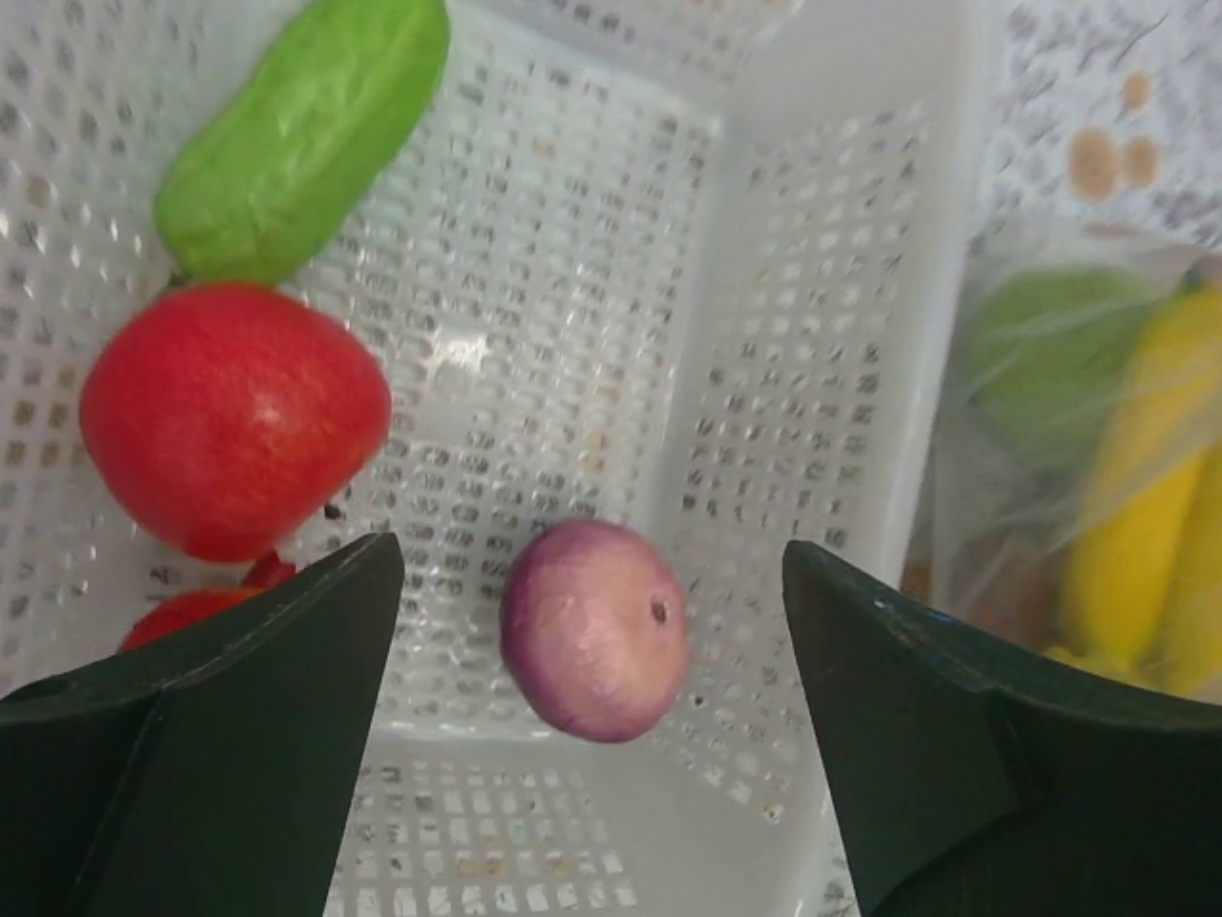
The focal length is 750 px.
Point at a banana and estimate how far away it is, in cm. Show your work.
Pixel: (1121, 562)
Edges: (1095, 659), (1196, 286)
Size in the image = √((1196 - 1095)² + (659 - 286)²) = 386 px
Physical size ≈ 14.4 cm
Distance from the camera = focal length × physical size / size in the image = 750 × 14.4 / 386 = 28.0 cm
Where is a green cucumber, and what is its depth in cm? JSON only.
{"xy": [260, 190], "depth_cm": 21.2}
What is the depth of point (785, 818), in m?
0.252
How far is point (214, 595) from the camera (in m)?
0.222
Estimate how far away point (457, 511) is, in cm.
28.6
